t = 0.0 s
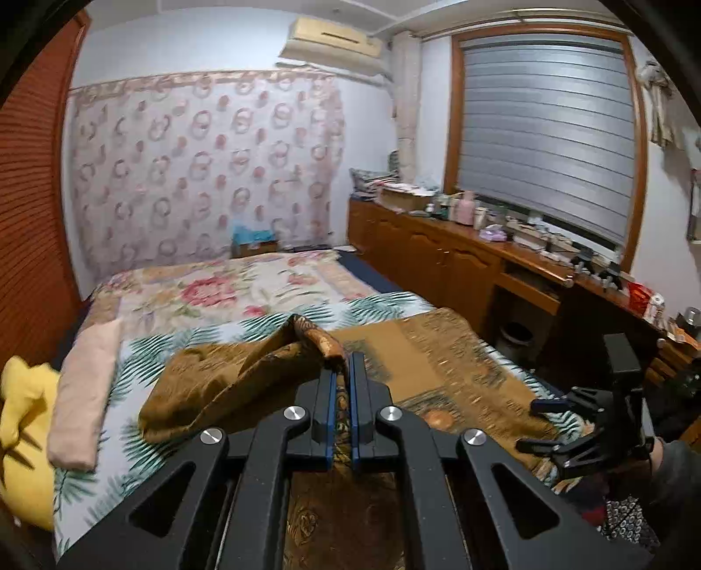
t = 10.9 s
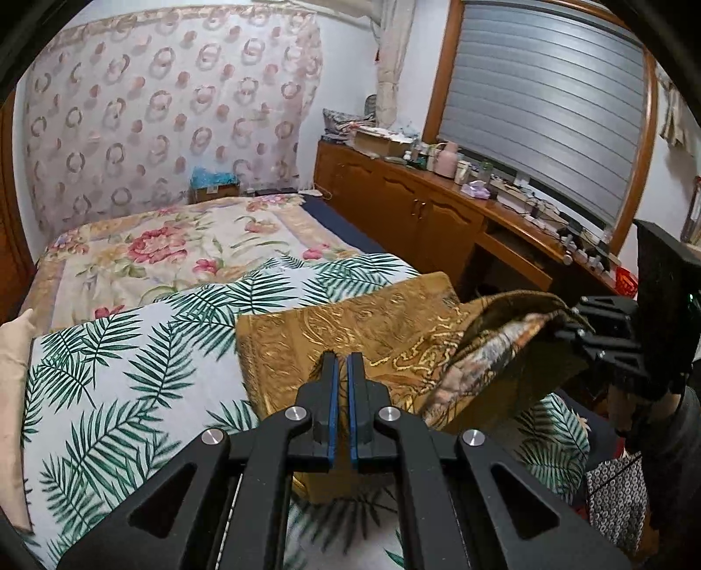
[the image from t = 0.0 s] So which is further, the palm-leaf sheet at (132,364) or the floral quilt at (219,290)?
floral quilt
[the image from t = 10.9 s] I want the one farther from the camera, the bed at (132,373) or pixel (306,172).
pixel (306,172)
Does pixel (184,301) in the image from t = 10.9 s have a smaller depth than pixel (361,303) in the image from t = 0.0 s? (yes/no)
Yes.
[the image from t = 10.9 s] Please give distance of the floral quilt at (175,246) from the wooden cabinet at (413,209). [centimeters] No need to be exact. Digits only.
124
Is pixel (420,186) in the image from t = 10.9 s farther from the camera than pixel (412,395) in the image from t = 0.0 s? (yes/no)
Yes.
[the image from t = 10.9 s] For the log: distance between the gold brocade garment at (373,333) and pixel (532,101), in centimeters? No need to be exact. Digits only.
179
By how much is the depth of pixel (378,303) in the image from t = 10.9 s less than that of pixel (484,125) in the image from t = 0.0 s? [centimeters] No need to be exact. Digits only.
117
